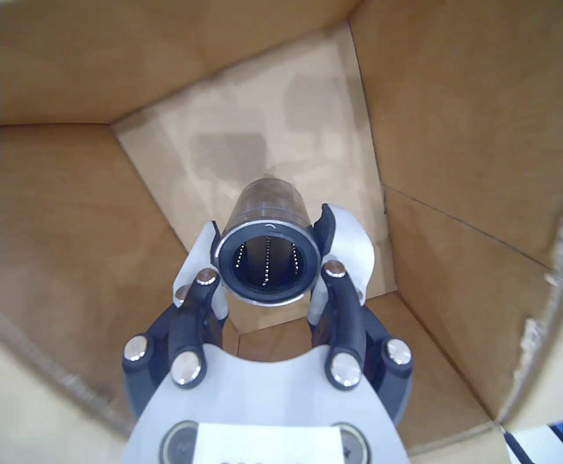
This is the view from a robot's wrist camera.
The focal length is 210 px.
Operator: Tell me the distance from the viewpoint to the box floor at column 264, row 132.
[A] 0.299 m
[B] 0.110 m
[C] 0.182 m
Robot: [C] 0.182 m
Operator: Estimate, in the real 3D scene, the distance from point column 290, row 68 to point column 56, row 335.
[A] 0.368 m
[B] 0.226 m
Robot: [B] 0.226 m
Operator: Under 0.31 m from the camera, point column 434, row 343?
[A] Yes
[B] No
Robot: [A] Yes
